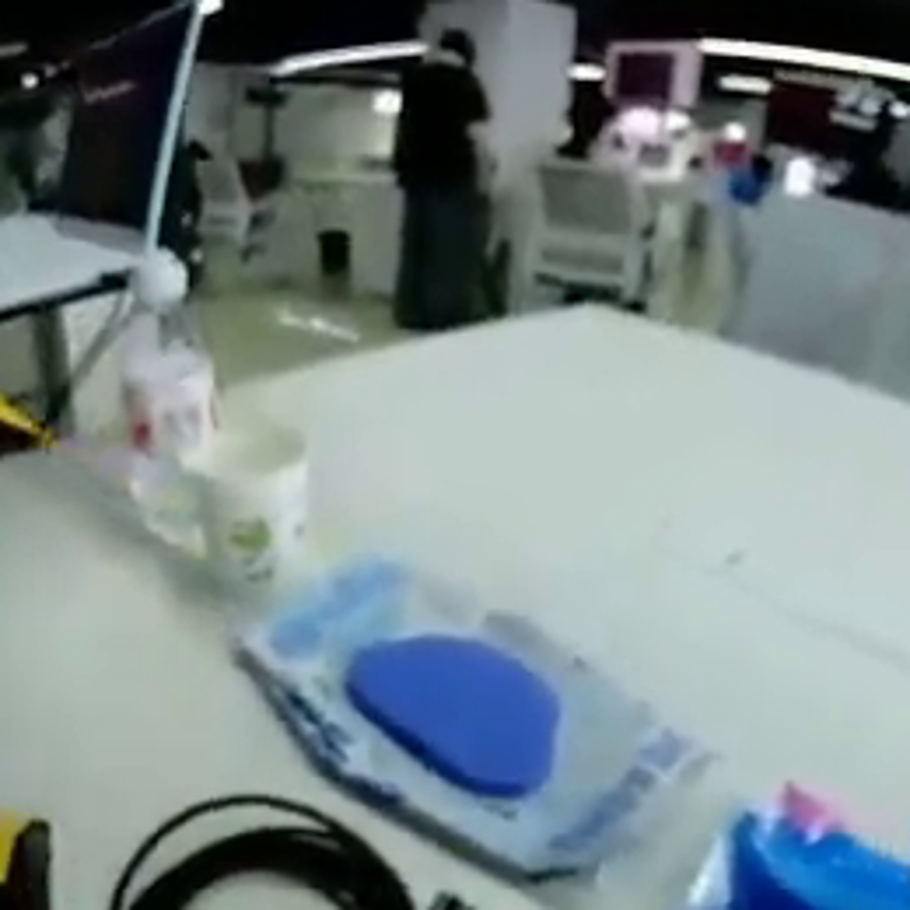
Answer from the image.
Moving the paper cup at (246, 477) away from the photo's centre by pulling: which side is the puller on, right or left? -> left
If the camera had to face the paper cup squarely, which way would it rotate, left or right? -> left
